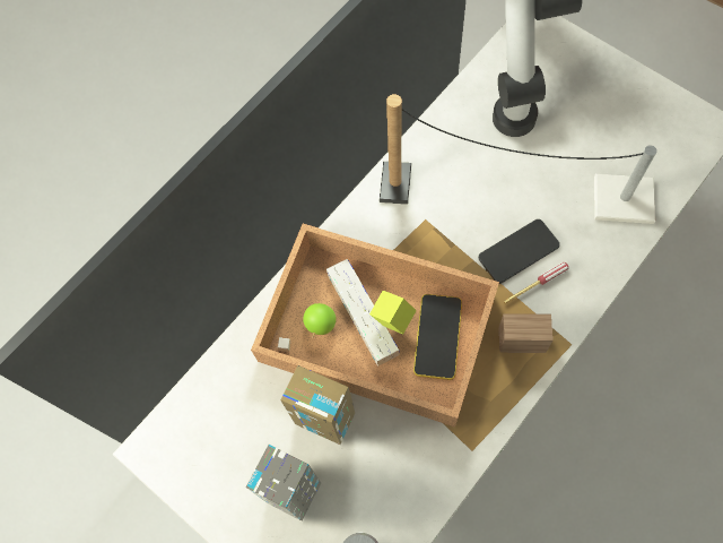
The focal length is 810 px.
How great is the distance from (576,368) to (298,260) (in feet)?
3.303

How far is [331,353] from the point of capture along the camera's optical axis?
4.922 feet

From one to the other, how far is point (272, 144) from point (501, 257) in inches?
19.67

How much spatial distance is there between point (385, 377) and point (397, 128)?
17.58 inches

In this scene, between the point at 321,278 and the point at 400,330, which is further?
the point at 321,278

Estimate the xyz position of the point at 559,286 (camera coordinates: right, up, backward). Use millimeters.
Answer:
(374, -29, -1533)

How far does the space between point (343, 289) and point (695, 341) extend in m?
1.184

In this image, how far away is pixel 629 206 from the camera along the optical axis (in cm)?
157.2

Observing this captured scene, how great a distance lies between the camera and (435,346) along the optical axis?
1487 mm

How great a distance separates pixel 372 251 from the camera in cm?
150.3

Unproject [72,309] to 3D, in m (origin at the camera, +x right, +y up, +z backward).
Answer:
(-0.492, -0.064, -1.383)

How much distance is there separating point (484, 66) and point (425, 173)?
288 mm

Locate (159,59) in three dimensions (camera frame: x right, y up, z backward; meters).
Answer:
(-0.658, 0.691, -2.649)

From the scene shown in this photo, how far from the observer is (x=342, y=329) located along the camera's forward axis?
1.517 m

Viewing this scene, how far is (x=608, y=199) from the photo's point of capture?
1.580m

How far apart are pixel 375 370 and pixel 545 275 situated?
365mm

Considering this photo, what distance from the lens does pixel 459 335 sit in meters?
1.495

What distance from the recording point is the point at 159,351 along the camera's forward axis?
176.3 centimetres

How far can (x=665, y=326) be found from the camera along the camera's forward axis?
2229mm
